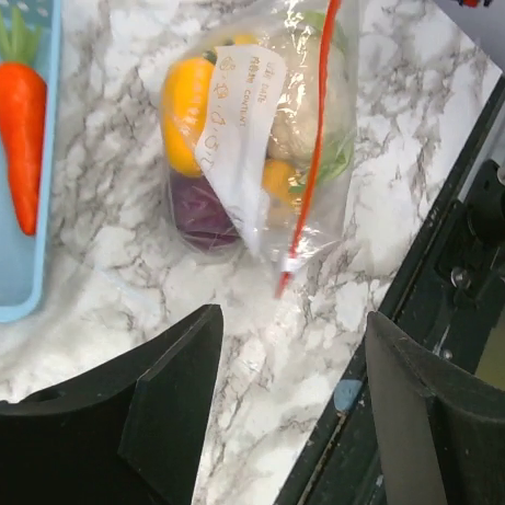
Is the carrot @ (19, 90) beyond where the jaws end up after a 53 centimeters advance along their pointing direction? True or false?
false
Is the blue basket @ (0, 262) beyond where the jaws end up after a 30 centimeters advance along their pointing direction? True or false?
false
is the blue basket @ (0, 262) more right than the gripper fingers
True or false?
false
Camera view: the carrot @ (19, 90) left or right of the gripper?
Horizontally, the carrot @ (19, 90) is offset from the gripper to the left.
